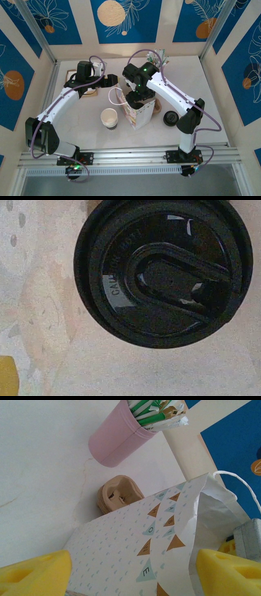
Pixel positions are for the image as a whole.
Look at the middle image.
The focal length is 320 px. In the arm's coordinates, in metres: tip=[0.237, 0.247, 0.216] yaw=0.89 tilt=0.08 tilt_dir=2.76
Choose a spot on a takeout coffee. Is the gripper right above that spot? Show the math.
Takeout coffee: at (163, 277)
Spot straight below the gripper: (160, 284)
Gap right in the picture ≈ 0.002 m
Gap up in the picture ≈ 0.003 m
Picture right, in the arm's axes = (cos(yaw), sin(yaw)) = (cos(0.89), sin(0.89)) = (0.629, 0.777)
Picture up, in the arm's axes = (-sin(yaw), cos(yaw)) = (-0.777, 0.629)
Move = gap right × picture right + gap up × picture up = 0.002 × (0.629, 0.777) + 0.003 × (-0.777, 0.629) = (-0.001, 0.003) m
Goal = tip + move = (0.237, 0.247) + (-0.001, 0.003) = (0.236, 0.250) m
Length of the move = √((-0.001)² + 0.003²) = 0.003 m
Lined up (within 0.02 m)? 0.003 < 0.02, so yes
